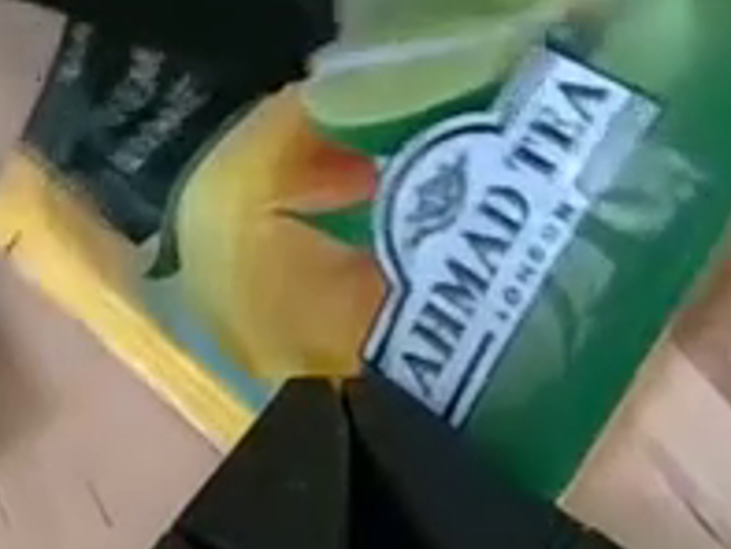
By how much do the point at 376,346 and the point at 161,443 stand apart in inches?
0.88

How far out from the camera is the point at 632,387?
0.291ft

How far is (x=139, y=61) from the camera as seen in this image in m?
0.115

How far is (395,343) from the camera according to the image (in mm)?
97

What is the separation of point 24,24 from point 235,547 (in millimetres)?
74

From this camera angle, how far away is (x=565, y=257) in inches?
3.59

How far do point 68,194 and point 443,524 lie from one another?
56mm

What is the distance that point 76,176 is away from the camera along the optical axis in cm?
11.5

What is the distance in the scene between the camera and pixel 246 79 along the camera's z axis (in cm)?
11.0

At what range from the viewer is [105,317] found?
0.361ft

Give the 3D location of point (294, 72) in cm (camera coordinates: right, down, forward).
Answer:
(-0.7, -1.9, 11.1)

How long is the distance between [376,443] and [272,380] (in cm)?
1.5

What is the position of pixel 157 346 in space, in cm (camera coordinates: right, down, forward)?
(-1.9, 0.6, 10.7)

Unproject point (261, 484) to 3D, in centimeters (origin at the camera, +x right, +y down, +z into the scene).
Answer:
(-0.7, 1.4, 8.1)

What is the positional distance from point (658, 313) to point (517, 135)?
17mm

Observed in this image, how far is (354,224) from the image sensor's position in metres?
0.100

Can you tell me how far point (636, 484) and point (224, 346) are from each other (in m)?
0.036

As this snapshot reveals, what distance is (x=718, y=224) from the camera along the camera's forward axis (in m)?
0.087
